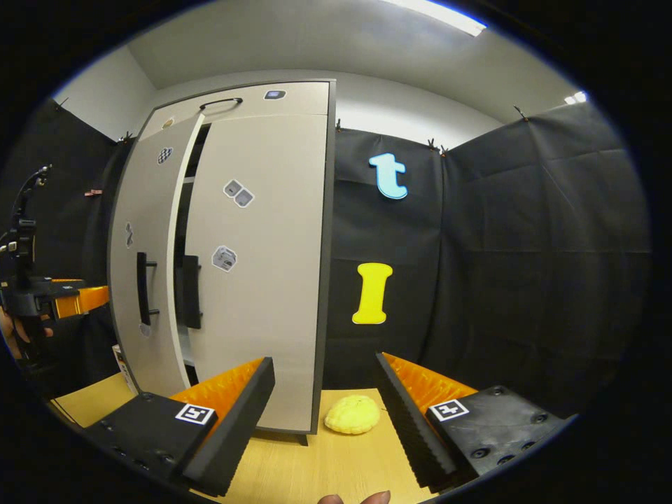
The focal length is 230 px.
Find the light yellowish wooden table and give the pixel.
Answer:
[317,469]

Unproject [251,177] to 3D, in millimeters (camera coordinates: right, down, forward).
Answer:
(-149, -153, 362)

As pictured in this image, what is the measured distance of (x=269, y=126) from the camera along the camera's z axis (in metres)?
0.374

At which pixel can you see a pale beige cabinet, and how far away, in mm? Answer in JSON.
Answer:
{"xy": [262, 280], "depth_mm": 357}

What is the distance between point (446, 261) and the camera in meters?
1.053

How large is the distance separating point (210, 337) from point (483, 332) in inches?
38.12

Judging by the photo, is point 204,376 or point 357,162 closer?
point 204,376

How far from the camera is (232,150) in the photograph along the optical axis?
361 millimetres

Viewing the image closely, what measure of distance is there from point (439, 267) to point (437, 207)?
0.362 metres

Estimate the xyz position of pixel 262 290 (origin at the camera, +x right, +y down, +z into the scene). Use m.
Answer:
(-0.123, 0.073, 0.356)

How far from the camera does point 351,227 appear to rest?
1.011m

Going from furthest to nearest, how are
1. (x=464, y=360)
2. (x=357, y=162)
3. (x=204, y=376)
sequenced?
(x=357, y=162)
(x=464, y=360)
(x=204, y=376)

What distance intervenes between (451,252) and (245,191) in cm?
100.6

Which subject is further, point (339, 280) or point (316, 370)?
point (339, 280)

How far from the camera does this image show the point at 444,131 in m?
1.381

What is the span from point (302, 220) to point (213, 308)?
23.7 centimetres

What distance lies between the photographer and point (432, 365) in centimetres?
97.0

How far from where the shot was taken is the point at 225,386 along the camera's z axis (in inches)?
3.58

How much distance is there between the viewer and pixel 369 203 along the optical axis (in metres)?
1.034

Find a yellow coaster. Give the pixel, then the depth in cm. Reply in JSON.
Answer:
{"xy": [352, 414], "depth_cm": 49.6}
